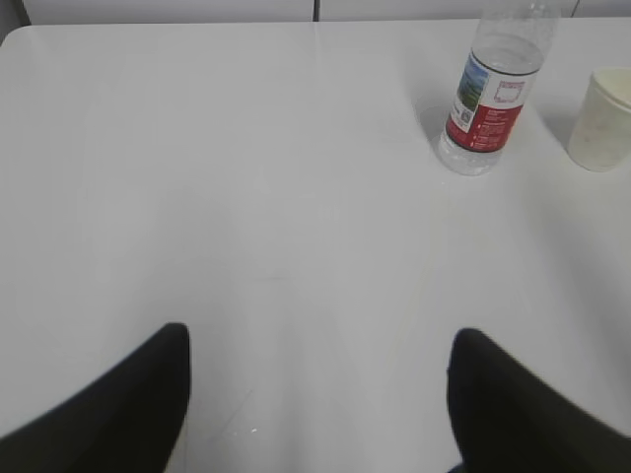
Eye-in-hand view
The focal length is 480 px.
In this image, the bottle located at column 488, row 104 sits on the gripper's right.
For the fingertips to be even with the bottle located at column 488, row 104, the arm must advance 33.1cm.
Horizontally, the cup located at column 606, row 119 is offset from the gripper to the right.
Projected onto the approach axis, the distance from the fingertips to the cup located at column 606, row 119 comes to 35.9cm.
